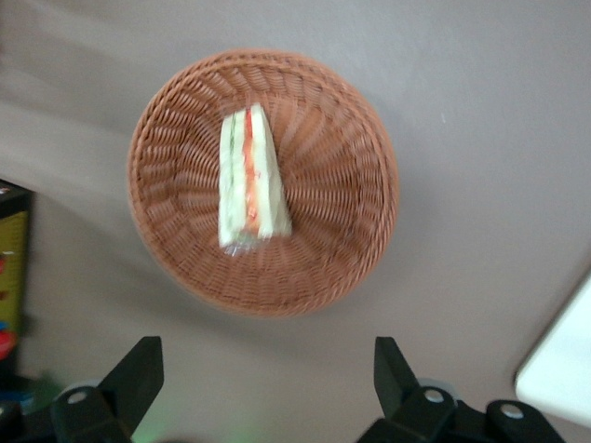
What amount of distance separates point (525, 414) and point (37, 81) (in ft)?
1.744

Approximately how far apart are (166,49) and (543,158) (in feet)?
1.407

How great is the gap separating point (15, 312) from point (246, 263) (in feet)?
1.158

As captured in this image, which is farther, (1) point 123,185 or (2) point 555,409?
(2) point 555,409

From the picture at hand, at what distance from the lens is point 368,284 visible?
0.466 m

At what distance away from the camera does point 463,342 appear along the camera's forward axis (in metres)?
0.480

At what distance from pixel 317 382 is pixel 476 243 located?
0.299m

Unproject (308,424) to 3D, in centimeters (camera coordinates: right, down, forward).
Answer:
(2.1, 32.0, 56.0)

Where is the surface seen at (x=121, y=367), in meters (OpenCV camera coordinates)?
(-0.059, 0.049, 0.121)

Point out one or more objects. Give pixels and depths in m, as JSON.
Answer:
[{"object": "cream tray", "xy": [566, 361], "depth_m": 0.470}, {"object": "reddish-brown wicker basket", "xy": [343, 184], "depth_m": 0.417}, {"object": "sandwich", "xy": [249, 179], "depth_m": 0.341}]

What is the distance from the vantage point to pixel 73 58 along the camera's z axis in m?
0.408

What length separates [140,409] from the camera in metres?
0.126

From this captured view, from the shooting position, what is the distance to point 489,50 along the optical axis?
0.363 m

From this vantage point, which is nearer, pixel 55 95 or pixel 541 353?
pixel 55 95

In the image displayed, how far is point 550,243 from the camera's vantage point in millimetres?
422

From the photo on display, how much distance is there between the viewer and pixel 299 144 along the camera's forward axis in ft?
1.331

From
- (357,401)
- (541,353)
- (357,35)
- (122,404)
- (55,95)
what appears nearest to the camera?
(122,404)

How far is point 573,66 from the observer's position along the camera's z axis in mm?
360
